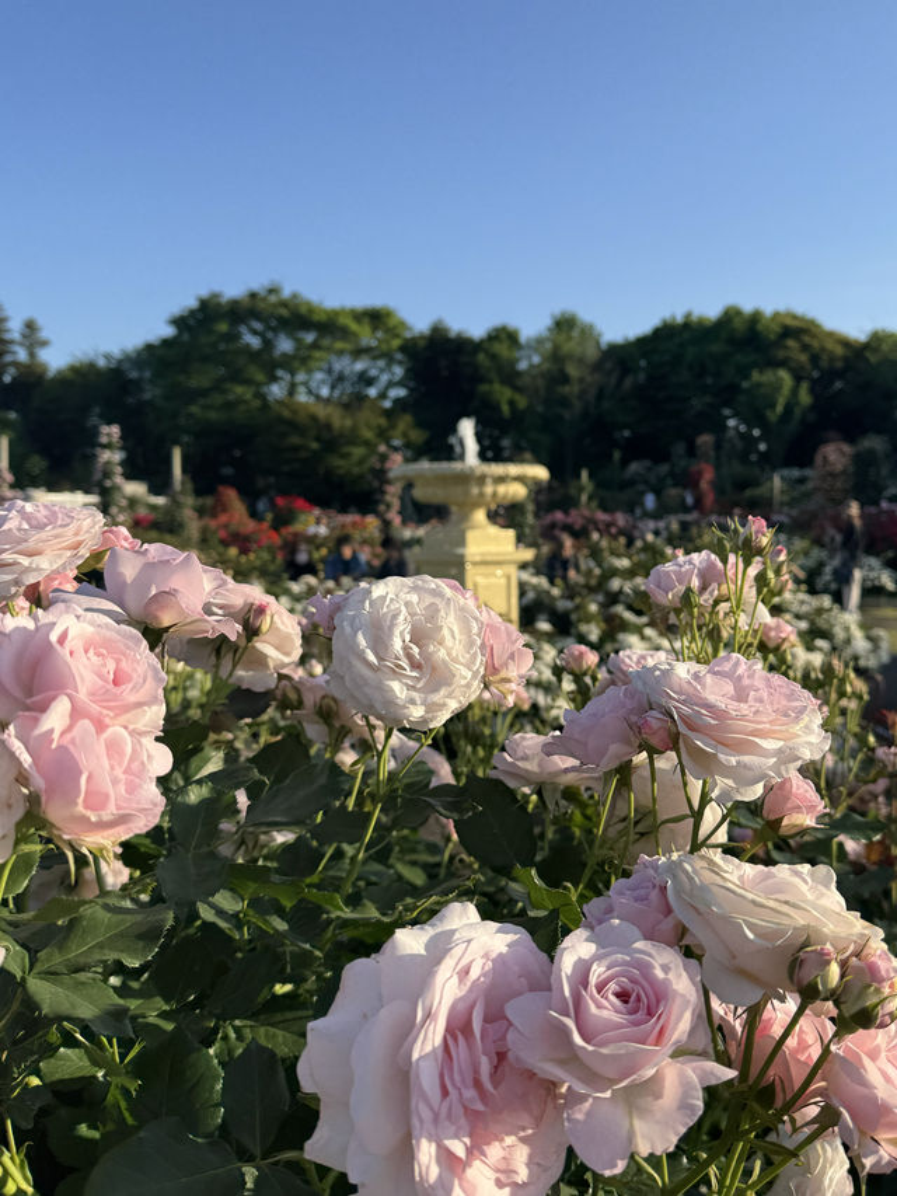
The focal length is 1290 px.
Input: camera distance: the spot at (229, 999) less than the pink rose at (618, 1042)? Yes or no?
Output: no
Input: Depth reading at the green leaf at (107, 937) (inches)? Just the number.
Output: 24.5
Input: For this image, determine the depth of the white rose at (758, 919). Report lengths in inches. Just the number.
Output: 19.7
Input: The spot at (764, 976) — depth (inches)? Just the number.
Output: 19.9
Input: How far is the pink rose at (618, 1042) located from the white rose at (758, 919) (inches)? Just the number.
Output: 3.0
